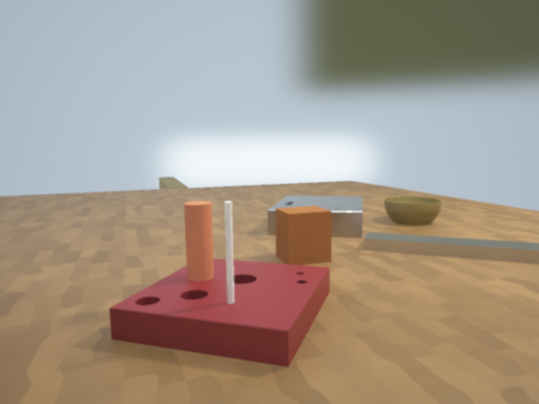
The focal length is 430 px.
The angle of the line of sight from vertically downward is 82 deg.
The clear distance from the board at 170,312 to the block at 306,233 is 5.6 cm.
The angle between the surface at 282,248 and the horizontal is 90 deg.
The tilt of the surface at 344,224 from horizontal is 90 deg.
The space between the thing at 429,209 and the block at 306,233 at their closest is 17.8 cm.
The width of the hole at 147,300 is 1.4 cm.
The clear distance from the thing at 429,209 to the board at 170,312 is 27.3 cm.
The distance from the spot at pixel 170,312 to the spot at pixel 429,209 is 41.0 cm.
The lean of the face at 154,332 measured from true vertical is 0 deg.
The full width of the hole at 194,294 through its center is 1.7 cm.
